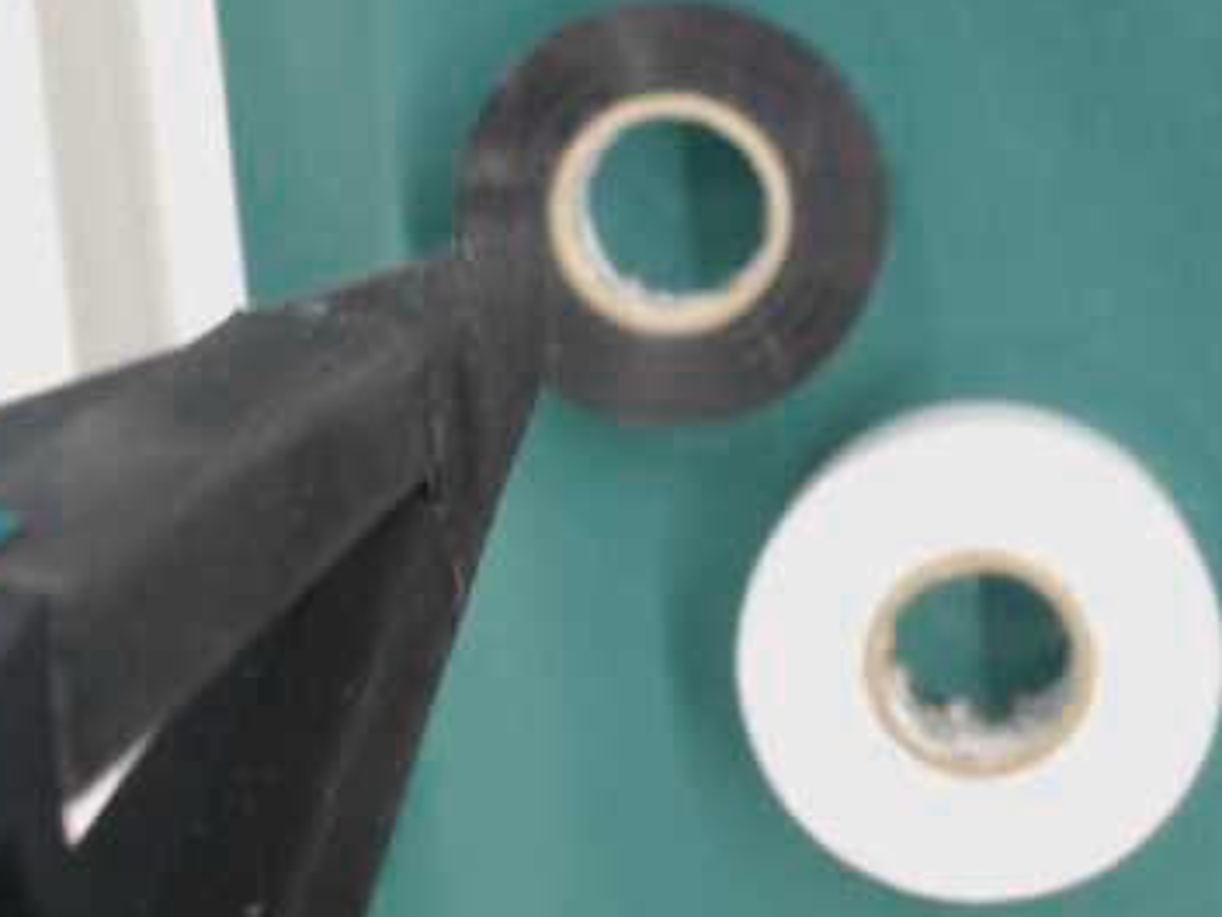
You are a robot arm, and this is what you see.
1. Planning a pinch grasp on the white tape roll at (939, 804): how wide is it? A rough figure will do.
~3 inches.
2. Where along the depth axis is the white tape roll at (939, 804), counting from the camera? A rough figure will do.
~14 inches.
